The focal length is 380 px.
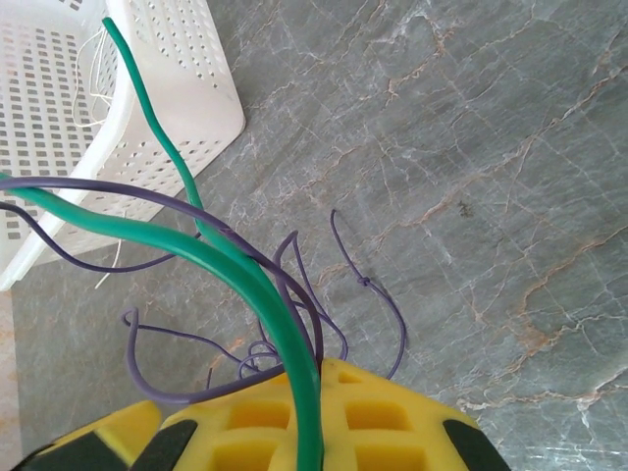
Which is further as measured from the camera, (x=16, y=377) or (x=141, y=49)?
(x=16, y=377)

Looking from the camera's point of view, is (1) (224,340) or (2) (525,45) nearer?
(2) (525,45)

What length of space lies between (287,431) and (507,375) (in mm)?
138

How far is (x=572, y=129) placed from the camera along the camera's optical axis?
0.151m

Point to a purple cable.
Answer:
[147,392]

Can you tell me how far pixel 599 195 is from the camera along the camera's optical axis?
14.6 centimetres

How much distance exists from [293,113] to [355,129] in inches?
1.97

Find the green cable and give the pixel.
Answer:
(226,265)

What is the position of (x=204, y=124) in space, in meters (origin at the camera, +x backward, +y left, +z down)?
(-0.232, 0.069, -0.066)

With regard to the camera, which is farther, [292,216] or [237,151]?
[237,151]

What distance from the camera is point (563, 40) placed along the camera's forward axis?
0.154 metres

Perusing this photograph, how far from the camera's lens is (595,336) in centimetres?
14.6

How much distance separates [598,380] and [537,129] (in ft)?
0.334

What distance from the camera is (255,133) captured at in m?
0.266

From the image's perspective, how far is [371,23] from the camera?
0.210m

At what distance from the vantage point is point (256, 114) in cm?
26.6

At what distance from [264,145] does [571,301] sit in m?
0.195

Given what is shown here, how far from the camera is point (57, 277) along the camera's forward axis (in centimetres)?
50.2

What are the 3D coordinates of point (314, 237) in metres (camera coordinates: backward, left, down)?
(-0.233, 0.002, 0.003)
